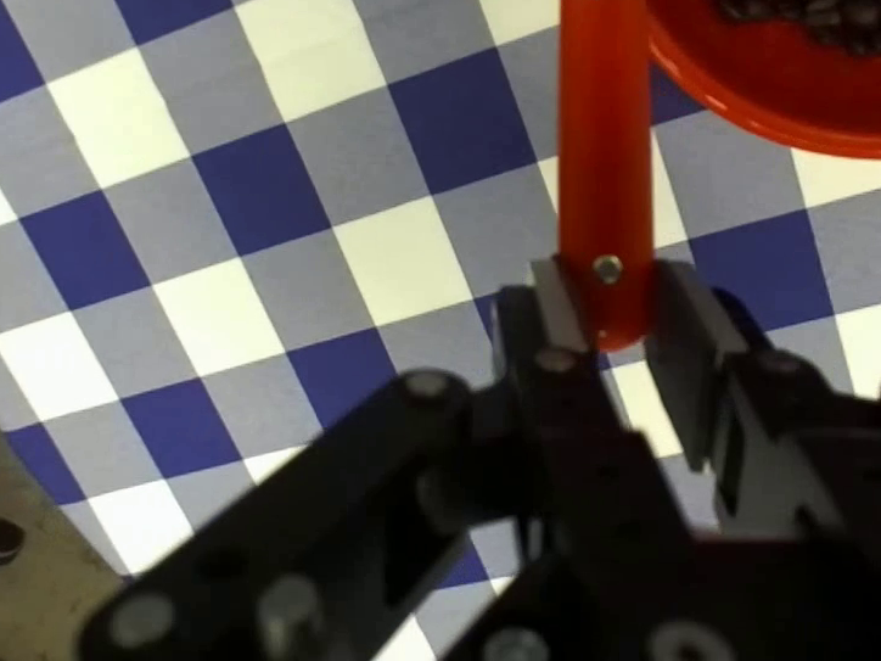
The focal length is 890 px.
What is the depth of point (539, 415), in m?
0.115
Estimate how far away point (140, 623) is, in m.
0.080
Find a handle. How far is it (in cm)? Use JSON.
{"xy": [604, 35], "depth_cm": 16.2}
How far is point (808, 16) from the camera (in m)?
0.264
